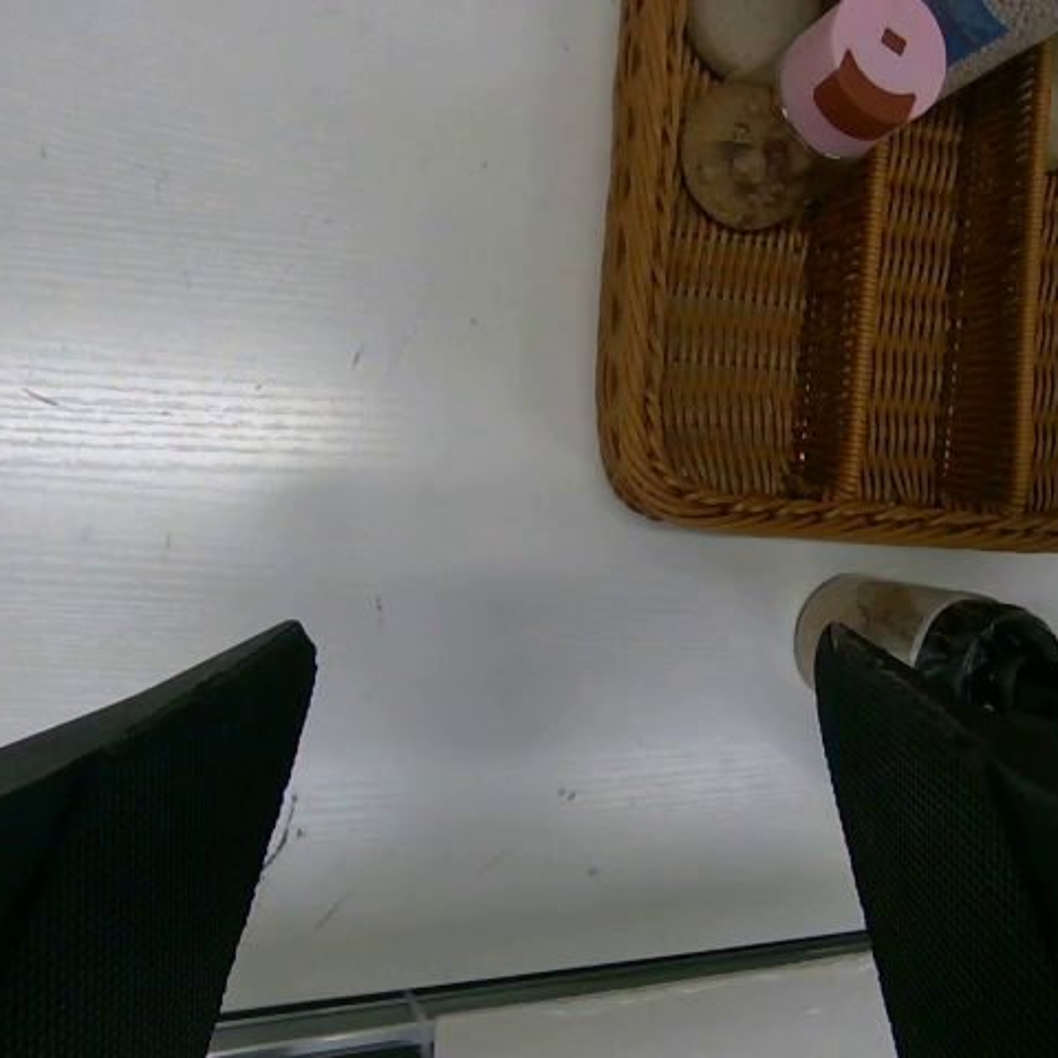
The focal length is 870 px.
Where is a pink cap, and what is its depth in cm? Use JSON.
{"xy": [865, 71], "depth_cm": 28.7}
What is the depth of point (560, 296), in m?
0.378
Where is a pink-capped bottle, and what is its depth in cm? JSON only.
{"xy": [810, 87], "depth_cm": 29.7}
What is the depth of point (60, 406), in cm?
32.0
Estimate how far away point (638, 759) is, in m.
0.404
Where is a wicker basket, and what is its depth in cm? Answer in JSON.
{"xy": [948, 362], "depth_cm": 43.2}
